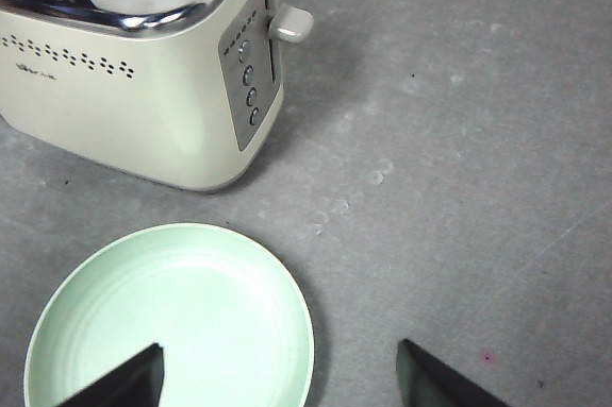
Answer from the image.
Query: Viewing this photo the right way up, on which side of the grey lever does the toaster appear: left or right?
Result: left
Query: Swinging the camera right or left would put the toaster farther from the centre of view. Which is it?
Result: right
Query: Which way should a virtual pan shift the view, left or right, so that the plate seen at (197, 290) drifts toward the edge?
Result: right
